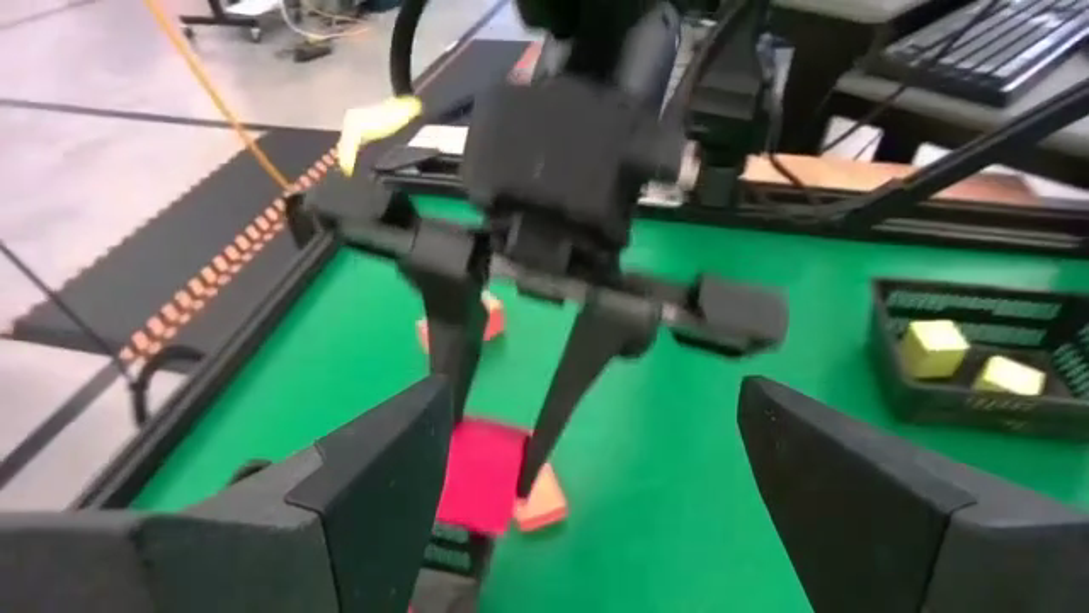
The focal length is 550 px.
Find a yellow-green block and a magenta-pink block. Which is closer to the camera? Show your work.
Yellow-green block: at (1008, 377), depth ~ 37.3 cm
Magenta-pink block: at (485, 441), depth ~ 20.8 cm
Compare the depths: 20.8 < 37.3
Closer to the camera: magenta-pink block
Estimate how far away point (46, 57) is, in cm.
361.6
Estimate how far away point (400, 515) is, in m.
0.079
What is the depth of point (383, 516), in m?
0.074
